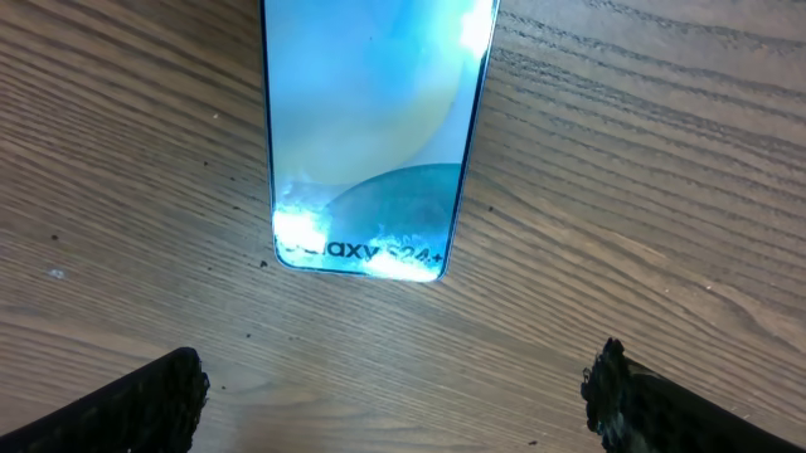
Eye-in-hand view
How far is the phone from the end of the gripper fingers? -> 87 millimeters.
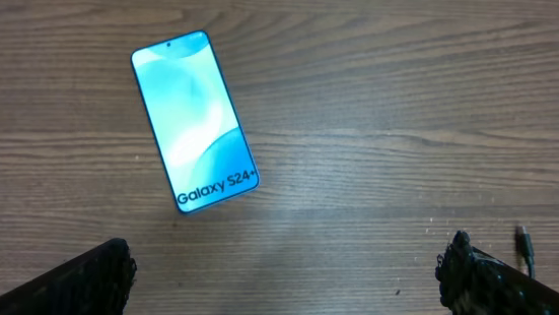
How far is the phone from the end of the gripper fingers? -> 220 millimeters.
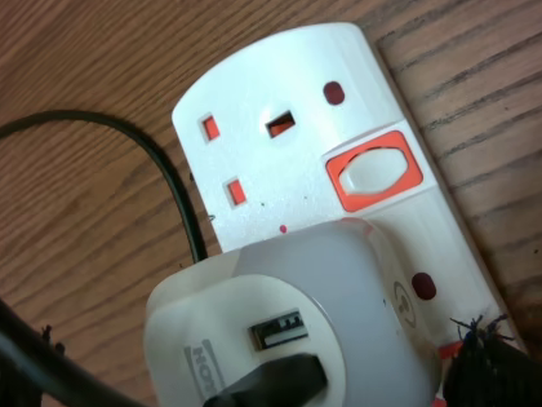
How far is the white adapter at (272, 315) from the end of the gripper fingers? -> 15 millimeters.
